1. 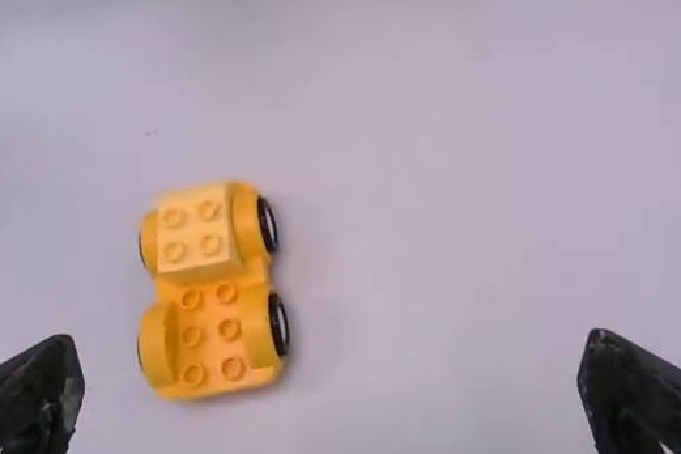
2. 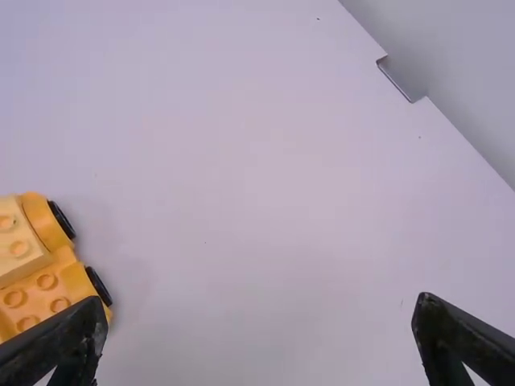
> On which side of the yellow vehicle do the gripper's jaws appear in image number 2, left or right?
Right.
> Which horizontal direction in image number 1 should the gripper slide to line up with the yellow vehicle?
Left.
